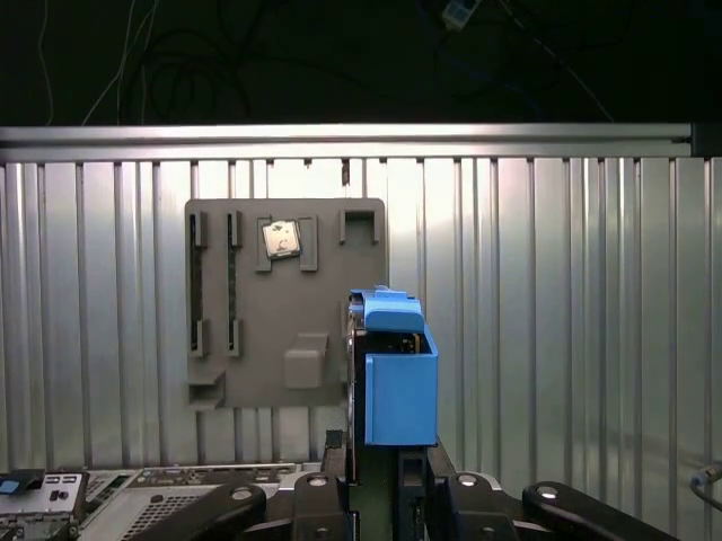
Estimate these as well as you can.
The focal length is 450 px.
Guess how far the grey fixture plate at (283,306) is from the lens.
(A) 64.7 centimeters
(B) 46.0 centimeters
(B)
I need to know: is the point at (231,229) nearer the camera than the disk at (397,384) is?
(A) No
(B) Yes
(A)
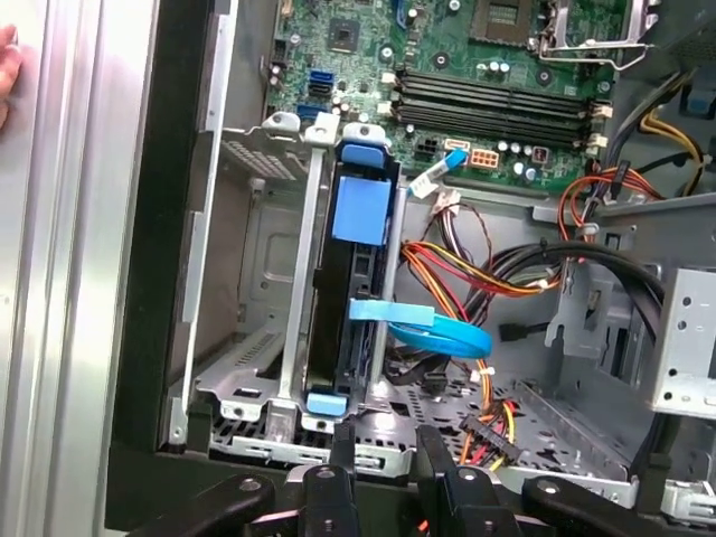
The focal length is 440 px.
Guess how far the disk at (327,291) is from the lens.
(A) 52.2 centimeters
(B) 18.9 centimeters
(C) 31.4 centimeters
(D) 11.4 centimeters
(B)
I need to know: is the point at (474,286) nearer the camera than the point at (81,189) is?
(A) No
(B) Yes
(B)
